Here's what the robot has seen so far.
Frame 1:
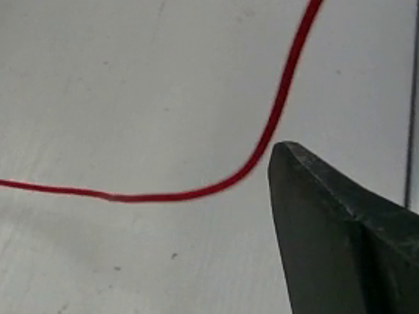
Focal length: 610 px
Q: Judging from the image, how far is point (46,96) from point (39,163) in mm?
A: 45 millimetres.
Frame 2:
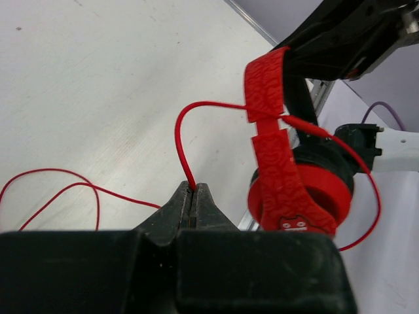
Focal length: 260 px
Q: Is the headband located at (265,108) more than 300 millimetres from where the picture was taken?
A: No.
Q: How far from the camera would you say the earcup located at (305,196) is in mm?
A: 191 millimetres.
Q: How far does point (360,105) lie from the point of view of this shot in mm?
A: 692 millimetres.
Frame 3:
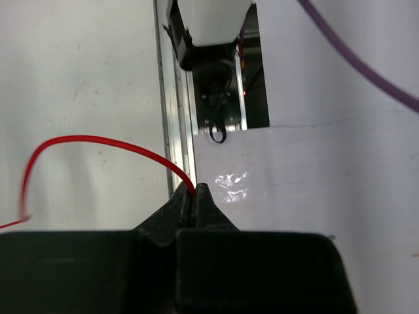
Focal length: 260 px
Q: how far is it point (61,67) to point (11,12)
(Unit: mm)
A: 123 millimetres.
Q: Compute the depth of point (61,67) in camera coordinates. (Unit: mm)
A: 413 millimetres.
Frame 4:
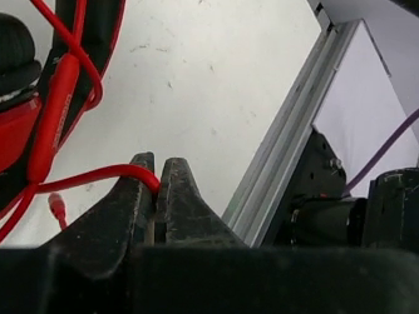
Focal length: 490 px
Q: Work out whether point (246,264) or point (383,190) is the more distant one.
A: Point (383,190).
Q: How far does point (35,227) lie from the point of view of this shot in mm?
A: 271 millimetres.
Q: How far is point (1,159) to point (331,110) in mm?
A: 438 millimetres.
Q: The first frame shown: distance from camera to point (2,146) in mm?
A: 351 millimetres.
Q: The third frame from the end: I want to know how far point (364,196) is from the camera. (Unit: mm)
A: 610 millimetres.
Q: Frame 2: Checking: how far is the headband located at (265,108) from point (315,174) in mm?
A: 67 millimetres.
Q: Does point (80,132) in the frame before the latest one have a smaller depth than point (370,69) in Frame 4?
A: Yes.
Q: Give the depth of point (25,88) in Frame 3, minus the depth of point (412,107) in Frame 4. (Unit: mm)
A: -263 millimetres.
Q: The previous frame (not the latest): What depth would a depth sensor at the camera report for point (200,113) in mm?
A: 408 millimetres.
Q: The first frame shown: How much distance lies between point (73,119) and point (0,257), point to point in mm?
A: 88 millimetres.
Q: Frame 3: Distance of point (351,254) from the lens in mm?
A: 403 millimetres.
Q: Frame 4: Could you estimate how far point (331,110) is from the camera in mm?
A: 534 millimetres.
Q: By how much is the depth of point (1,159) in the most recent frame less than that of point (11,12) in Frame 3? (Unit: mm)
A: 271 millimetres.
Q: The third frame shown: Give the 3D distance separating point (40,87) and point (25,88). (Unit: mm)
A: 26 millimetres.
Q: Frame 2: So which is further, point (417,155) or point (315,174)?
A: Point (417,155).
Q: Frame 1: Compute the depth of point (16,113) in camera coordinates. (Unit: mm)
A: 361 millimetres.
